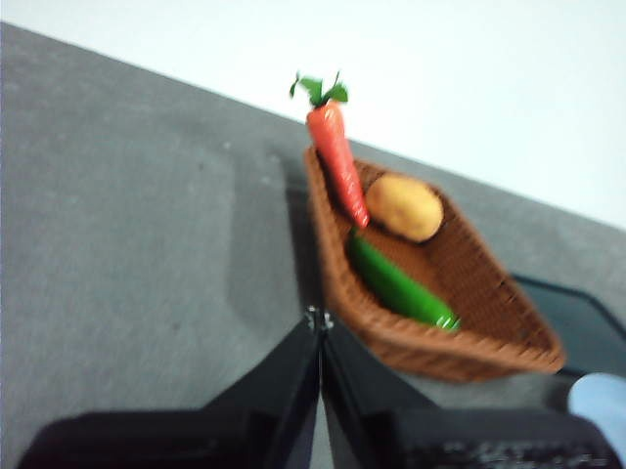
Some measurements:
Which direction and how far sideways to align the fingertips with the green pepper?
Answer:
right: 6.7 cm
Which direction and how far sideways to align the fingertips with the brown wicker basket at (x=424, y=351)?
Answer:
right: 7.4 cm
Which direction and how far sideways to align the fingertips with the red-orange carrot-shaped vegetable?
Answer:
right: 0.5 cm
Report the red-orange carrot-shaped vegetable's offset above or below the gripper's aim line in the end effector's frame.
Answer:
up: 2.0 cm
What distance along the pointing axis separates the jaws from the green pepper?
Answer:
22.3 cm
How far is the brown wicker basket beyond where the jaws currently end, along the gripper axis?
Answer:
15.1 cm
For the gripper to line up with the brown wicker basket, what vertical move in the tool frame is needed?
Answer:
down: 11.5 cm
how far till the fingertips are even with the red-orange carrot-shaped vegetable
Answer:
37.2 cm
